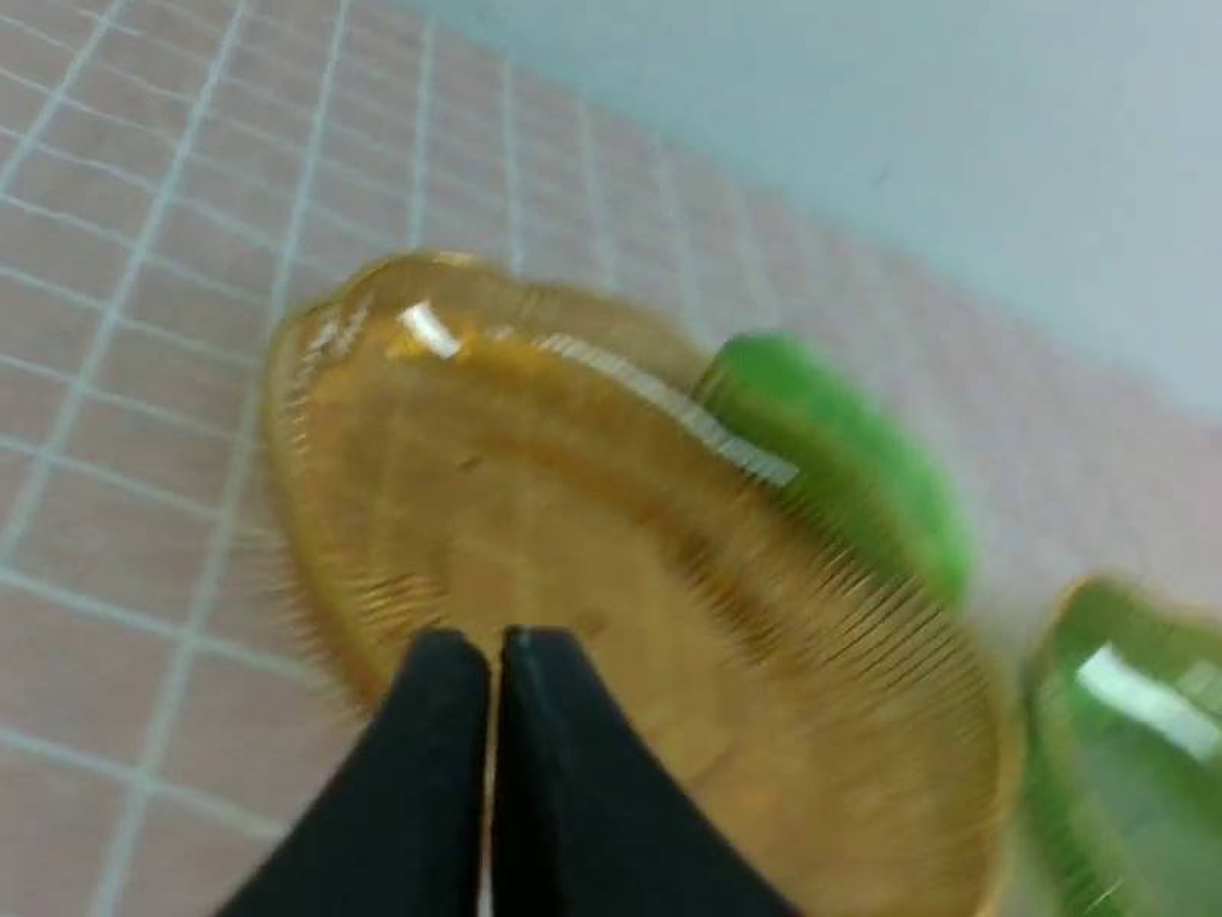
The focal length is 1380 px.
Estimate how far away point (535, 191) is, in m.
0.613
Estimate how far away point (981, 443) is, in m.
0.641
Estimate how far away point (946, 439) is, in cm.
62.7
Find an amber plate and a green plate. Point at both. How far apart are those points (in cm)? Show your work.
Amber plate: at (507, 491), depth ≈ 42.4 cm
Green plate: at (1207, 807), depth ≈ 49.4 cm
Difference across the image ≈ 27.7 cm
Depth difference = 49.4 − 42.4 = 7.0 cm
Total distance = √(difference across the image² + depth difference²) = √(27.7² + 7.0²) = 28.6 cm
